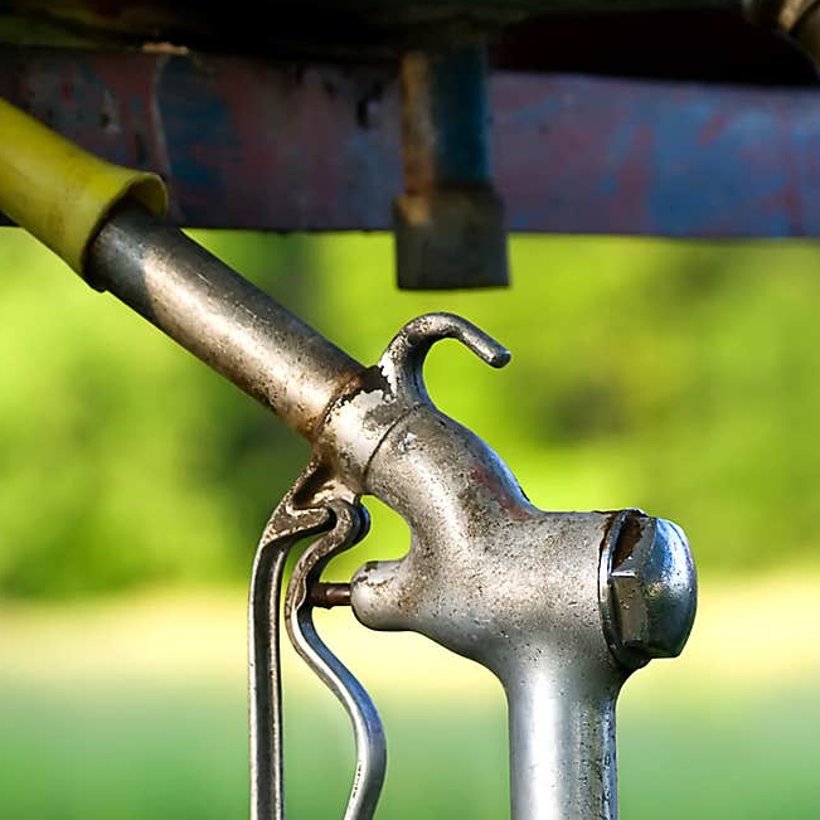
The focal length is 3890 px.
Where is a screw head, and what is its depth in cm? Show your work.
Location: (648, 587)
Opposite edges: (648, 515), (648, 661)
Span in the image = 661 − 515 = 146 px
Actual span ≈ 4.3 cm
Distance from the camera = focal length × actual span / span in the image = 3890 × 4.3 / 146 = 114.6 cm
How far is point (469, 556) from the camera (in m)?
1.165
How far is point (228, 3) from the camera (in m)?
1.361
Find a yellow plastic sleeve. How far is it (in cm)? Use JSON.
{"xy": [38, 173], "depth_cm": 125.4}
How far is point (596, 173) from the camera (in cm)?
155.8
